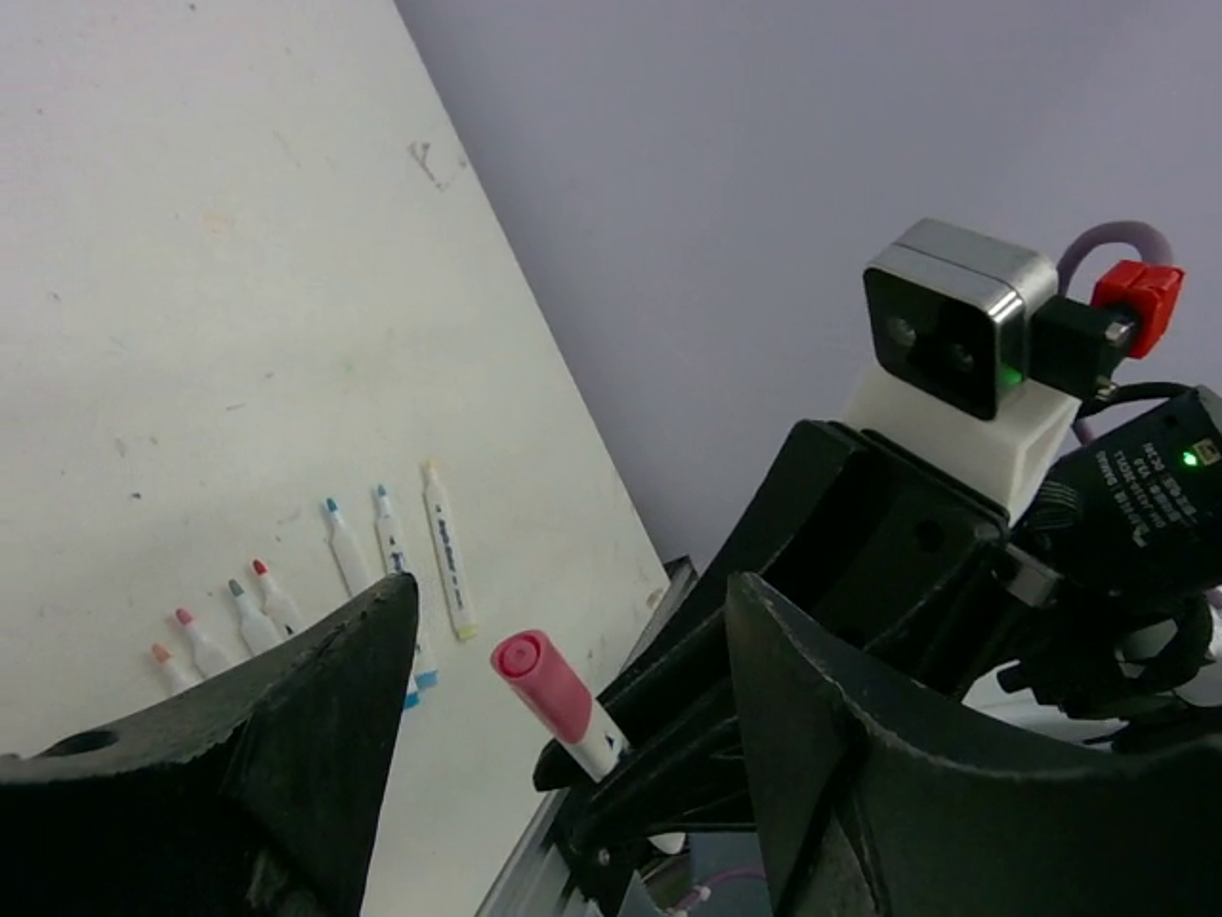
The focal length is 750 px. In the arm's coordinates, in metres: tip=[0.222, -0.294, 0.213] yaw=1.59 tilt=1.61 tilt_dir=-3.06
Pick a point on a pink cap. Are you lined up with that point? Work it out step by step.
Pink cap: pixel (531, 667)
Going straight down, the gripper lands at: (30, 811)
Error right in the picture ≈ 0.003 m
Error up in the picture ≈ -0.012 m, after correcting for the viewing angle (in raw pixels, the point is above the landing spot)
Picture right, in the arm's axes = (cos(yaw), sin(yaw)) = (cos(1.59), sin(1.59)) = (-0.019, 1.000)
Picture up, in the arm's axes = (-sin(yaw), cos(yaw)) = (-1.000, -0.019)
Move = error right × picture right + error up × picture up = 0.003 × (-0.019, 1.000) + (-0.012) × (-1.000, -0.019) = (0.012, 0.003) m
Target = tip + move = (0.222, -0.294) + (0.012, 0.003) = (0.234, -0.291) m
Distance to move = √(0.012² + 0.003²) = 0.012 m
Lined up (within 0.02 m)? 0.012 < 0.02, so yes
